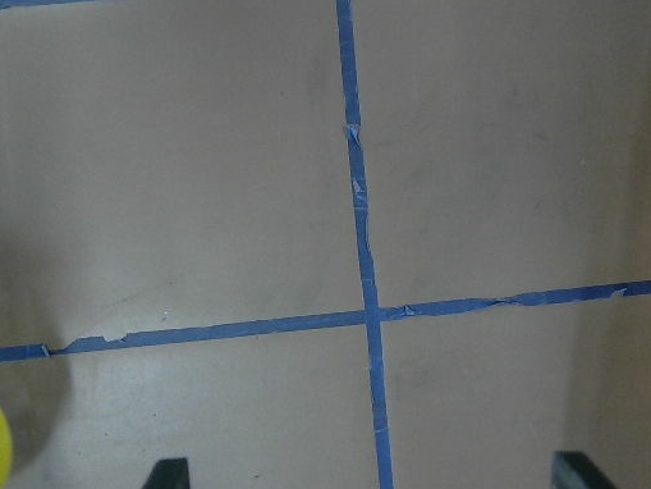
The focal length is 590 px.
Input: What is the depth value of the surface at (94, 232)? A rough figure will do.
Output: 16 in.
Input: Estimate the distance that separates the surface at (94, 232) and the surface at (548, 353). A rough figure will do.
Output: 13 in.
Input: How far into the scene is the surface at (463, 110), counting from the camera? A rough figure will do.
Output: 16 in.
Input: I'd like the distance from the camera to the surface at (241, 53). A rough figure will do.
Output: 16 in.
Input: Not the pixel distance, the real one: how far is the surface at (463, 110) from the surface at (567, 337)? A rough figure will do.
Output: 7 in.
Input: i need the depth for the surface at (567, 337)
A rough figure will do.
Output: 17 in.
